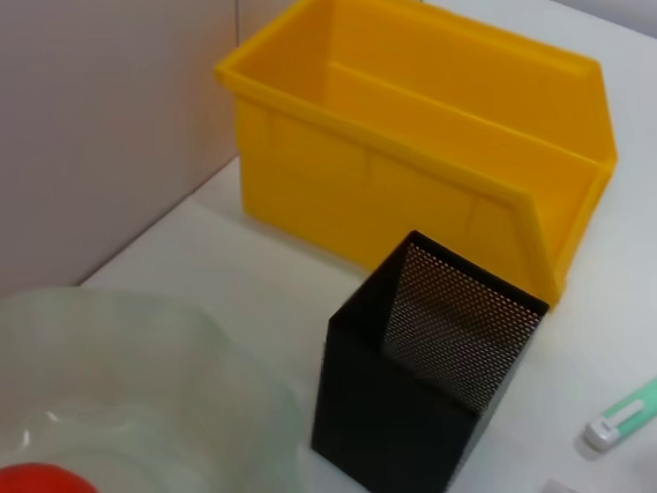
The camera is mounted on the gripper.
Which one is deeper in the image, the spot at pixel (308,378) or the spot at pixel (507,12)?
the spot at pixel (507,12)
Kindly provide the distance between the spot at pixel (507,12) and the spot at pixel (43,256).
518 millimeters
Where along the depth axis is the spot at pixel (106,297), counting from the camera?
357 millimeters
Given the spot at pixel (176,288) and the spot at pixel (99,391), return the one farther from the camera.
the spot at pixel (176,288)
